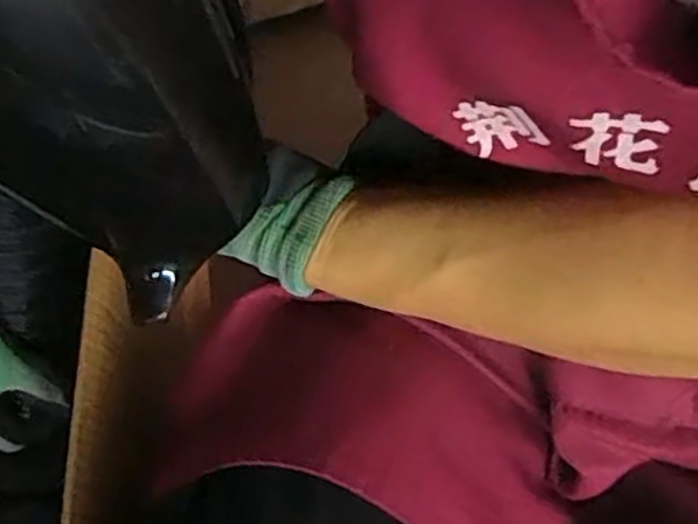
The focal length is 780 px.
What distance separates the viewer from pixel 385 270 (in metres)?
0.331

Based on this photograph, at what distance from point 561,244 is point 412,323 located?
89mm

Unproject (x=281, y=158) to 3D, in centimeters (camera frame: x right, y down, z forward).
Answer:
(-3.4, -4.9, 37.8)

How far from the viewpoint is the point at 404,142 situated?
391 mm

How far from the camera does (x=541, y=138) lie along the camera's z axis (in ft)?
0.898

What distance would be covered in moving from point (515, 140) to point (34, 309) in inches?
13.61

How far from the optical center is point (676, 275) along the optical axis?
10.47 inches

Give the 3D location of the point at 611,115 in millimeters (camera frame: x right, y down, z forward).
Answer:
(76, -43, 251)

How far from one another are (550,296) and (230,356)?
178 millimetres

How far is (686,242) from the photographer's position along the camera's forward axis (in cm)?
26.6

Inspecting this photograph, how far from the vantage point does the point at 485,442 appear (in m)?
0.343

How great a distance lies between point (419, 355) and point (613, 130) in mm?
135

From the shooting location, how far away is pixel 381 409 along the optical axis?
32.7 cm

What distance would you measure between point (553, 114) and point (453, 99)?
0.107 ft

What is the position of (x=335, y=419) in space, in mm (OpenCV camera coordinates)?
(-6, 66, 323)

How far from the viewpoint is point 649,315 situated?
27.2cm

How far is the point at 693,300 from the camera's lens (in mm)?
263

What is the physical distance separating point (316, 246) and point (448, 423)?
9.5 centimetres
